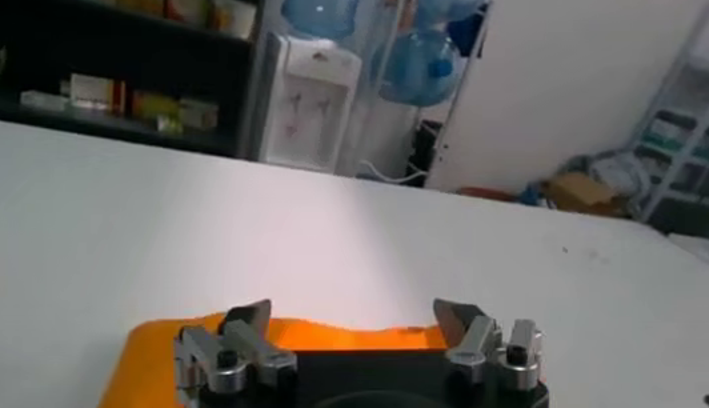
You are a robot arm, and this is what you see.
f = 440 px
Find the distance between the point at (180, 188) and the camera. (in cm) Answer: I'd estimate 50.0 cm.
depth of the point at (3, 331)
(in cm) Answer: Roughly 26.8 cm.
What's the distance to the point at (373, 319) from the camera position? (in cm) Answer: Somewhere near 38.7 cm.
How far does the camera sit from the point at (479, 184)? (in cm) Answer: Roughly 241.3 cm.
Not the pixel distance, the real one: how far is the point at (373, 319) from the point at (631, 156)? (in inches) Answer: It comes to 101.1 in.
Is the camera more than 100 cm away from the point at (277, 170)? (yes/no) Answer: No
